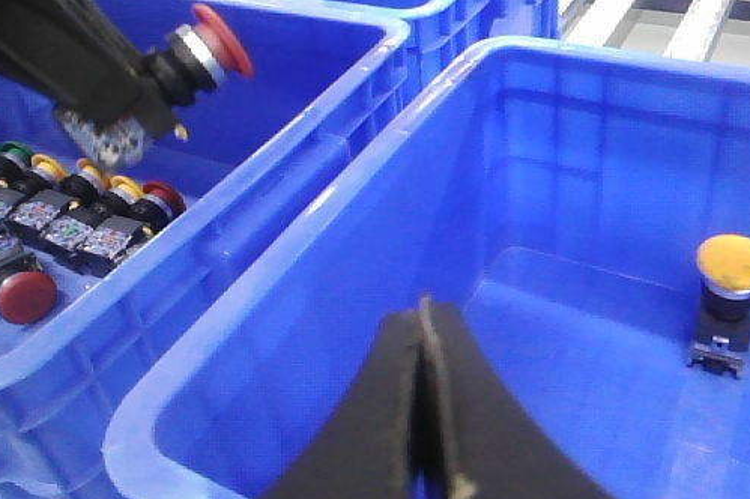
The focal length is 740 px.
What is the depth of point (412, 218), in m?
0.391
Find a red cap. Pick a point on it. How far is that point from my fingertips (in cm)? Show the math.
Where the fingertips would meet: pixel (426, 364), depth ≈ 11.7 cm
Red cap: pixel (26, 298), depth ≈ 50.1 cm
Ahead = object depth − fingertip depth = 50.1 − 11.7 = 38.4 cm
Right of the fingertips ≈ -25.9 cm
Down from the fingertips ≈ 6.0 cm
Straight-line distance = √(ahead² + right² + down²) = √(38.4² + (-25.9)² + 6.0²) = 46.7 cm
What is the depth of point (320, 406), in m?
0.338
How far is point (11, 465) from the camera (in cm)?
30.3
